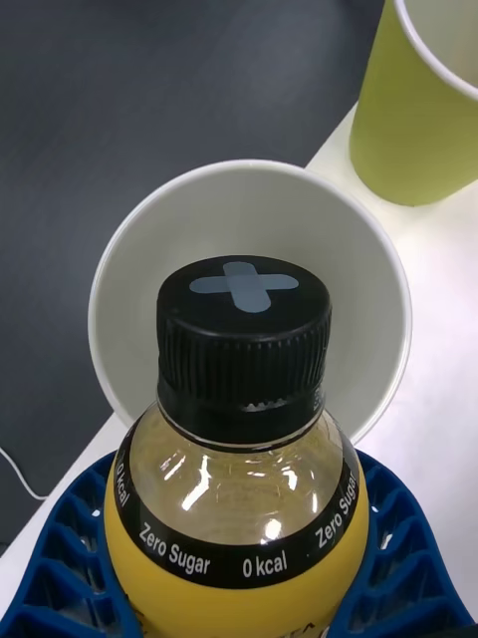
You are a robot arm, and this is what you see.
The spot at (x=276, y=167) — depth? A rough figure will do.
26 cm
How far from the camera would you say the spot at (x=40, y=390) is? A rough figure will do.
126 cm
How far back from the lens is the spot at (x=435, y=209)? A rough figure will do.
49 cm
